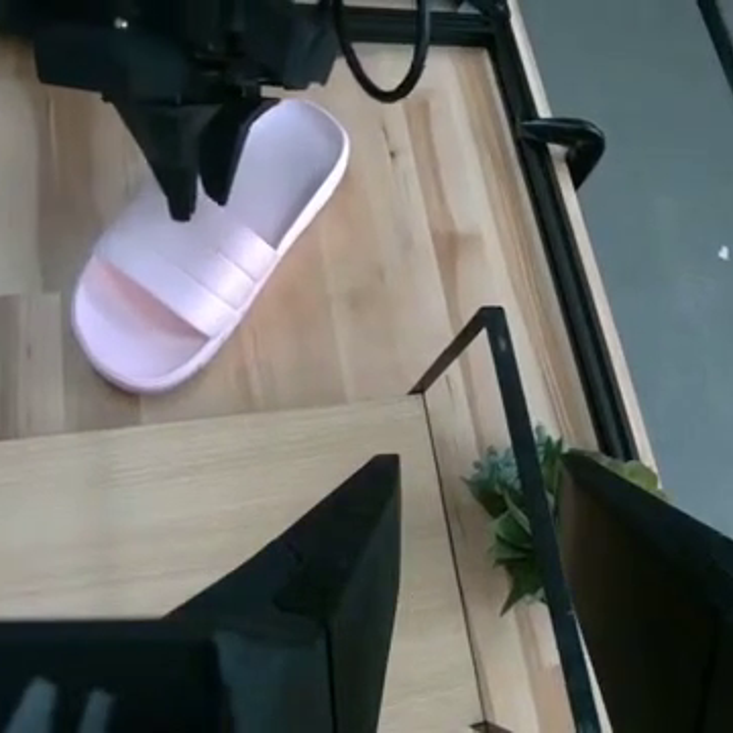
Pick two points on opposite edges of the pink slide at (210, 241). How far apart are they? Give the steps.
Actual size: about 9.8 cm
Opposite edges: (142, 191), (265, 281)
Size in the image = sqrt((265 - 142)^2 + (281 - 191)^2) = 152 px
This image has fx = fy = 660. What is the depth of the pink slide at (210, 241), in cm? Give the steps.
Depth = focal length * actual size / size in the image = 660 * 9.8 / 152 = 42.6 cm
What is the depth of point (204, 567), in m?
0.366
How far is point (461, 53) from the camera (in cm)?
60.3
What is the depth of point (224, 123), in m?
0.382
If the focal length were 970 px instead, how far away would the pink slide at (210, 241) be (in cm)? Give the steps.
Depth = focal length * actual size / size in the image = 970 * 9.8 / 152 = 62.5 cm
